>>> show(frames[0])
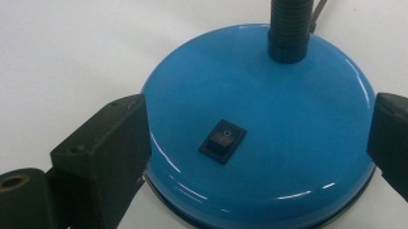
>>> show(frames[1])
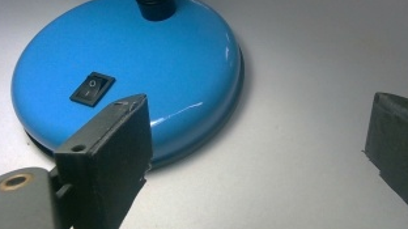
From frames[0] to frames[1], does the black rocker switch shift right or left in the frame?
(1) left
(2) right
(1) left
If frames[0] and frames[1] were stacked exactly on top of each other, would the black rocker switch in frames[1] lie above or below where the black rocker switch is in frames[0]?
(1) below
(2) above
(2) above
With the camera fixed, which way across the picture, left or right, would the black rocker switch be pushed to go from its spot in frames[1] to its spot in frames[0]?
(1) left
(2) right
(2) right
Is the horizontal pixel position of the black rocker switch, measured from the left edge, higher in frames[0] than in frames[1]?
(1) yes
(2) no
(1) yes
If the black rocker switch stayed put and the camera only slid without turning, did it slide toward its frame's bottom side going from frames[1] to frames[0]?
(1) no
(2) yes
(1) no
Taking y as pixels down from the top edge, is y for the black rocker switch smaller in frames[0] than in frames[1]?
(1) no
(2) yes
(1) no
